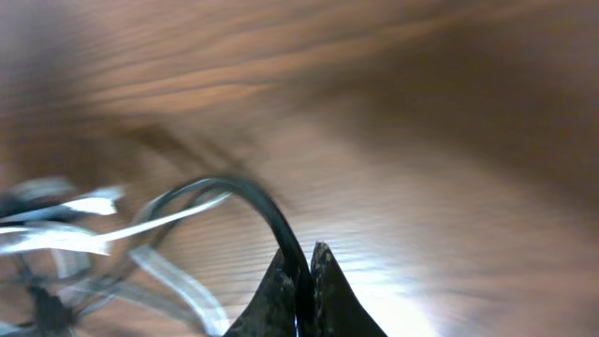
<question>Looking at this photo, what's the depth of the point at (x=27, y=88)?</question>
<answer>30.1 centimeters</answer>
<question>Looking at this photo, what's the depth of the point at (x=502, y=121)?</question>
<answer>19.8 centimeters</answer>
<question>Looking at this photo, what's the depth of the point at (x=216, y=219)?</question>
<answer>24.2 centimeters</answer>
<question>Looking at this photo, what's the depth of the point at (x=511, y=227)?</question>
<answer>19.3 centimeters</answer>
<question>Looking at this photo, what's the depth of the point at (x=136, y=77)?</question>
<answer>27.1 centimeters</answer>
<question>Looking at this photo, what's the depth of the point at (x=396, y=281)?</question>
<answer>20.7 centimeters</answer>
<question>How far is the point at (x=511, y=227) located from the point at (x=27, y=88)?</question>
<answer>43.8 centimeters</answer>
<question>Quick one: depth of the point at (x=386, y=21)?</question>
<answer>22.1 centimeters</answer>
